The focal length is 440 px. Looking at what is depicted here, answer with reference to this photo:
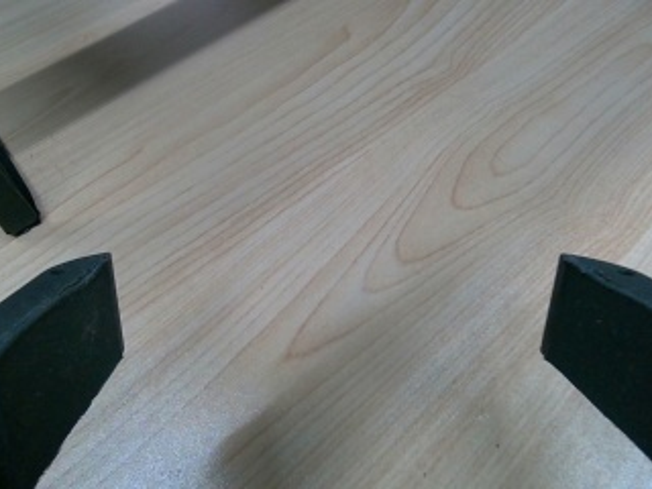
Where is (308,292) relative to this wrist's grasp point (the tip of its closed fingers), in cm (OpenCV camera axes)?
(-0.8, 1.7, 11.5)

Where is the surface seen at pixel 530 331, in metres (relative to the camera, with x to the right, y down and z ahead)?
(0.090, 0.038, 0.204)

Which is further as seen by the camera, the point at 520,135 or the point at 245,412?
the point at 520,135

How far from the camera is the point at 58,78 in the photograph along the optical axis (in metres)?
0.428

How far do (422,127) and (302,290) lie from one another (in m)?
0.148

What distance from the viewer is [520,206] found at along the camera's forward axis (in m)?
0.250

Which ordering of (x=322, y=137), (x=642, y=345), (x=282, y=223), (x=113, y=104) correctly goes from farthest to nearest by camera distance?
1. (x=113, y=104)
2. (x=322, y=137)
3. (x=282, y=223)
4. (x=642, y=345)

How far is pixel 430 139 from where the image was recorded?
0.295 metres

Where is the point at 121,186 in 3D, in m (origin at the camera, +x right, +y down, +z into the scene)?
(-0.146, -0.042, 0.303)

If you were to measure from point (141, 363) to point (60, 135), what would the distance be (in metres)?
0.250

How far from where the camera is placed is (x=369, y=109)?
32.4 centimetres

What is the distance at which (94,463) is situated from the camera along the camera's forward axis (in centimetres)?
18.4

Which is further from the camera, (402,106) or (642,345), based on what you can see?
(402,106)

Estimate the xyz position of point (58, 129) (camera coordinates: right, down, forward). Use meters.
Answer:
(-0.234, -0.101, 0.365)

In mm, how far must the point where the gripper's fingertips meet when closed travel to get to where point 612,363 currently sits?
62

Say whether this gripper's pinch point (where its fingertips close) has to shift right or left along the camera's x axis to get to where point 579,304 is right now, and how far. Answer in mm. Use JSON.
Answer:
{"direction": "right", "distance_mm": 50}

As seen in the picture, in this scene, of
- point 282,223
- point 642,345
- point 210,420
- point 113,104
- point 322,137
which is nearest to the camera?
point 642,345

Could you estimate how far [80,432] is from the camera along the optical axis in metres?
0.193

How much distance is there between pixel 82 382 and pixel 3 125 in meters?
0.420

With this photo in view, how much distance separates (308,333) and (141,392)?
0.277 feet

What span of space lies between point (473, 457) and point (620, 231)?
0.139m

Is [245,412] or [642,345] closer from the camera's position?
[642,345]

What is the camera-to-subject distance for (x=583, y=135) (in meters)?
0.280

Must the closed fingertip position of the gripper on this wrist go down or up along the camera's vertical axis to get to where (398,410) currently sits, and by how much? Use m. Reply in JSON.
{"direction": "down", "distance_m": 0.062}

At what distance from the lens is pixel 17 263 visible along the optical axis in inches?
10.46

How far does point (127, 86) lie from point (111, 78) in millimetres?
32

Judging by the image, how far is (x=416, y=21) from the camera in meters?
0.399
